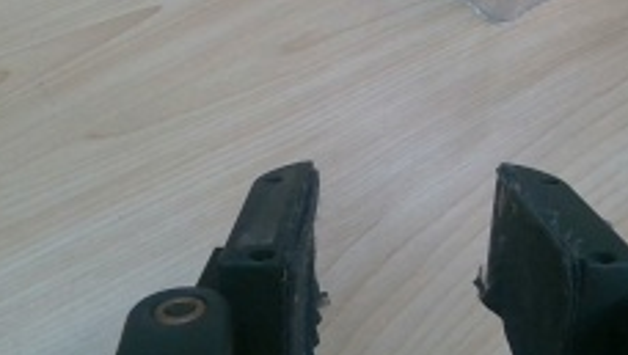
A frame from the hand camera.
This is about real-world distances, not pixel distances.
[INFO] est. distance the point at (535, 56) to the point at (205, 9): 154 mm.
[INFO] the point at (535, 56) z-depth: 270 mm.
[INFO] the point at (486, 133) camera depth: 249 mm.
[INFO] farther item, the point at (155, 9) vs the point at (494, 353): The point at (155, 9).
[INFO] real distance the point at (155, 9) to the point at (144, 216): 106 mm.
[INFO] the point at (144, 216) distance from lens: 228 mm.
